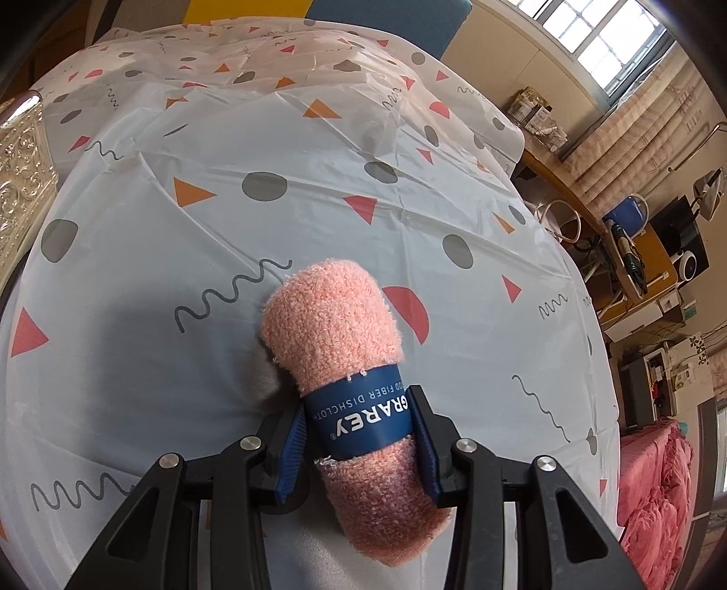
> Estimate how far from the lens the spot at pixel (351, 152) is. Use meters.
roughly 0.211 m
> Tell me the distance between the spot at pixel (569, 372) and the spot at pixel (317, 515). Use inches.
roughly 9.7 in
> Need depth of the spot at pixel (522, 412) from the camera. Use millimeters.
roughly 163 mm
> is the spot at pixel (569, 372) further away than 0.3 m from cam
no
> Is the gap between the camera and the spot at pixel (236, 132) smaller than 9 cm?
no
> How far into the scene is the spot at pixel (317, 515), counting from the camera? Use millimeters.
roughly 97 mm
